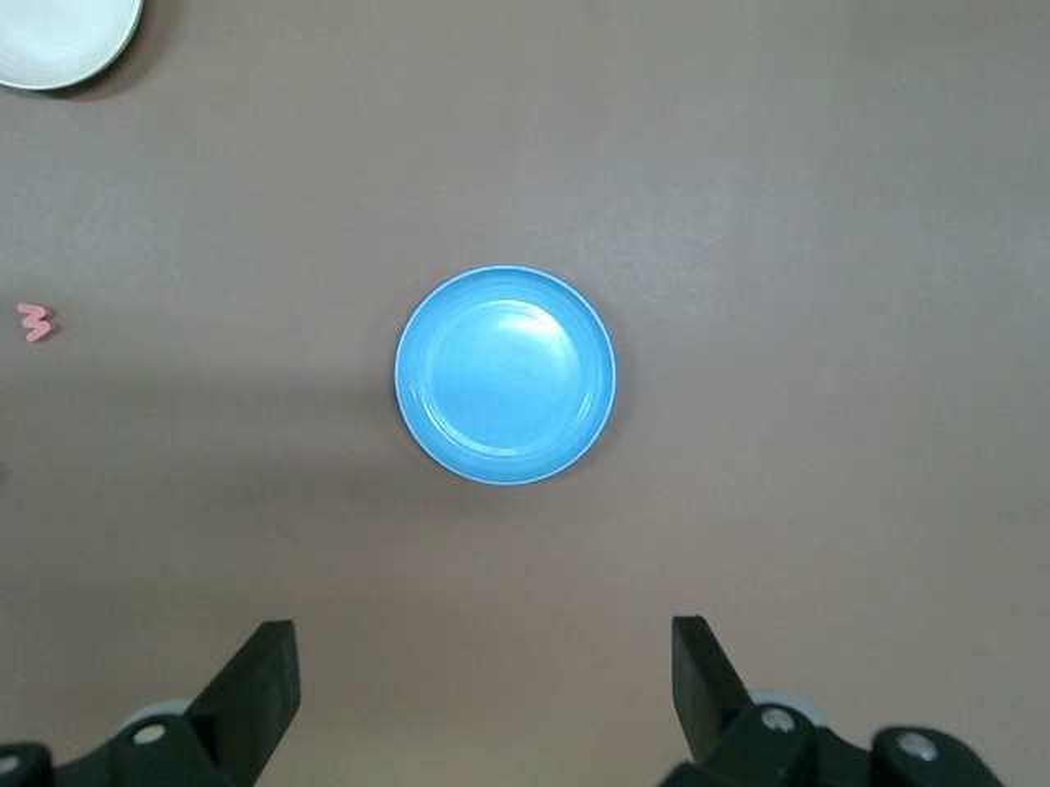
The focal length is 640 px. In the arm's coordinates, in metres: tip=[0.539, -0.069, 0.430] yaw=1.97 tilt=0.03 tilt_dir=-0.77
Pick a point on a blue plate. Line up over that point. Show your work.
Blue plate: at (506, 376)
Going straight down, the gripper lands at: (524, 402)
Error right in the picture ≈ -0.016 m
Error up in the picture ≈ 0.024 m
Picture right, in the arm's axes = (cos(yaw), sin(yaw)) = (cos(1.97), sin(1.97)) = (-0.389, 0.921)
Picture up, in the arm's axes = (-sin(yaw), cos(yaw)) = (-0.921, -0.389)
Move = error right · picture right + error up · picture up = -0.016 · (-0.389, 0.921) + 0.024 · (-0.921, -0.389) = (-0.016, -0.024) m
Goal = tip + move = (0.539, -0.069) + (-0.016, -0.024) = (0.523, -0.093) m
Length of the move = √((-0.016)² + (-0.024)²) = 0.029 m
Lined up to begin with (within 0.02 m)? 0.029 ≥ 0.02, so no
